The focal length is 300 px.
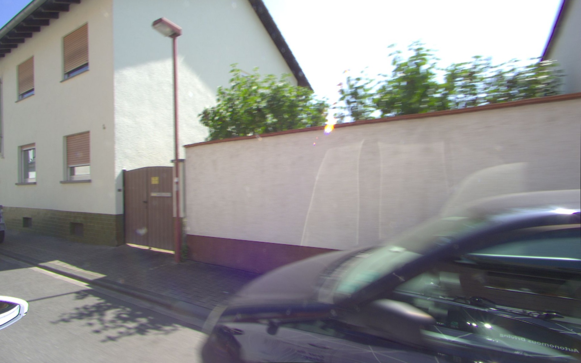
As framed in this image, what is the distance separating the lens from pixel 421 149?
3.70 m

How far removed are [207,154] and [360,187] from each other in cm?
296

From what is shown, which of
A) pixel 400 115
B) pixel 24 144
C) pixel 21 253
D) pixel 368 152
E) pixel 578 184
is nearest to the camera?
pixel 578 184

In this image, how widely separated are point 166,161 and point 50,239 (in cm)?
394

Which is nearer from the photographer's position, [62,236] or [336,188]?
[336,188]

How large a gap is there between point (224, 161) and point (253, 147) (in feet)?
2.23

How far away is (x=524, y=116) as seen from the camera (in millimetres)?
3186

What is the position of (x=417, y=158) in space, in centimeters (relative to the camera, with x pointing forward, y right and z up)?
(371, 158, 34)

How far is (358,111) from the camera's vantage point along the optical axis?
15.5 feet

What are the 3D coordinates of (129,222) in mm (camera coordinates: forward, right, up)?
(7256, -3931, -833)

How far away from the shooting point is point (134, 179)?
7148 mm

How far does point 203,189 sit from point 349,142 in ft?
9.55

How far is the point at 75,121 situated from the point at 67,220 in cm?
272

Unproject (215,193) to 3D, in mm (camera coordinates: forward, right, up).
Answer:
(5469, -1399, -113)

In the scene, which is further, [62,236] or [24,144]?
[24,144]

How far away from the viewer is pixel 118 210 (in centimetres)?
720

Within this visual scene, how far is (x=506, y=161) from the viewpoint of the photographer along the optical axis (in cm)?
323

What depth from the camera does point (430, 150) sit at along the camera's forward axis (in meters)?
3.65

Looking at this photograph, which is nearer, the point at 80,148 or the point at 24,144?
the point at 80,148

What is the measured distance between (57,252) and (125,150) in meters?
2.72

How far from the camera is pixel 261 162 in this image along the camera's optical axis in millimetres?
4936

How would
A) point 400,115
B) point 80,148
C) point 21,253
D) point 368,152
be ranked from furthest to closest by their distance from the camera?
1. point 80,148
2. point 21,253
3. point 400,115
4. point 368,152

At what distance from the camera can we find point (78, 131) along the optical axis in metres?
8.20
